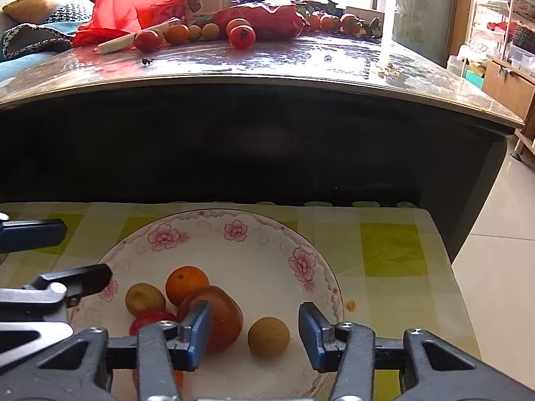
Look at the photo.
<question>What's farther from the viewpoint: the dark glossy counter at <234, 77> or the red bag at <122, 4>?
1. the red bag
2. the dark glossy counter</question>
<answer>1</answer>
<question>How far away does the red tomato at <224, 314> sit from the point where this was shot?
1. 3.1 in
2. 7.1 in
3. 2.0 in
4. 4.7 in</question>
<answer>2</answer>
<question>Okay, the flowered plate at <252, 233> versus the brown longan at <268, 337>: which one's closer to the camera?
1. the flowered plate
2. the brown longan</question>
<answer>2</answer>
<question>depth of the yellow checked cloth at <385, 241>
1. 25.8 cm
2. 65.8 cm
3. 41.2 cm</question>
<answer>1</answer>
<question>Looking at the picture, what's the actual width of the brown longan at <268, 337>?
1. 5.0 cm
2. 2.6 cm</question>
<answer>2</answer>
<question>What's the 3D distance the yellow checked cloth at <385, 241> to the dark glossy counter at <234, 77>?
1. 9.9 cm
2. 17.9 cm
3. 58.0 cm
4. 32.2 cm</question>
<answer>2</answer>
